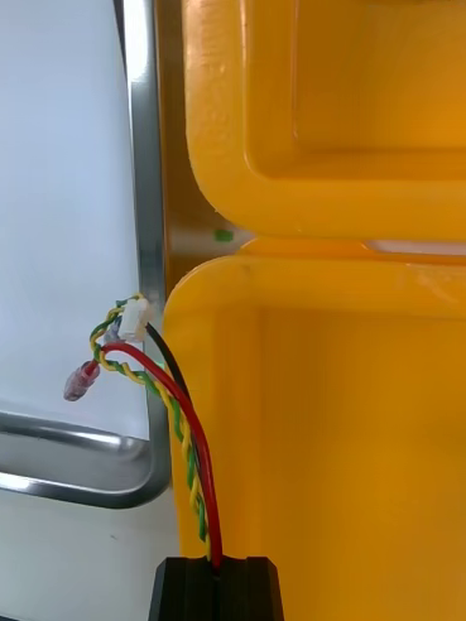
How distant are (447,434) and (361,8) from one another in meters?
0.169

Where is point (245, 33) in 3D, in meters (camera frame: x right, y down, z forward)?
(0.003, -0.067, 0.123)

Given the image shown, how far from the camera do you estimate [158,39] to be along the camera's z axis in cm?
16.5

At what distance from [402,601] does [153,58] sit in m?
0.273

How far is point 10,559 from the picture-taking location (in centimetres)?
31.9

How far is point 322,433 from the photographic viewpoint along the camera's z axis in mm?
230

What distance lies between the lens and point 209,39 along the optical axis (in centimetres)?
12.4

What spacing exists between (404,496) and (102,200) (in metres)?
0.191

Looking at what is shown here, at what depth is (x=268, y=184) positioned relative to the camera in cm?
13.2

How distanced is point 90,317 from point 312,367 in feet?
0.346

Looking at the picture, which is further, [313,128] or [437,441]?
[437,441]

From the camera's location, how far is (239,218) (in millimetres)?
136

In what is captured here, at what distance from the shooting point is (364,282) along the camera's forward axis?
135 mm

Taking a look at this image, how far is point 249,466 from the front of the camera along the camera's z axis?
0.235 m

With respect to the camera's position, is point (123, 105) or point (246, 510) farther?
point (246, 510)

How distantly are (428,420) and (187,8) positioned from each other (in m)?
0.180

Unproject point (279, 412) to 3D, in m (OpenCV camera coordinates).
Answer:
(0.022, 0.047, 0.231)

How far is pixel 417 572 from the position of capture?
243 millimetres

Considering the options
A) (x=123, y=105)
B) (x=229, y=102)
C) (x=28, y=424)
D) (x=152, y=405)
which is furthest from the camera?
(x=28, y=424)

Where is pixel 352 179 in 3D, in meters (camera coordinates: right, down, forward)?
(0.030, -0.033, 0.129)

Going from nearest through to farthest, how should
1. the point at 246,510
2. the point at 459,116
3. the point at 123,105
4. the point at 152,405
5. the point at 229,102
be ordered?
the point at 229,102, the point at 459,116, the point at 123,105, the point at 152,405, the point at 246,510

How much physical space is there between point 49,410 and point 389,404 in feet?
0.564

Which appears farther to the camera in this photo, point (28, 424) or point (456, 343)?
point (28, 424)
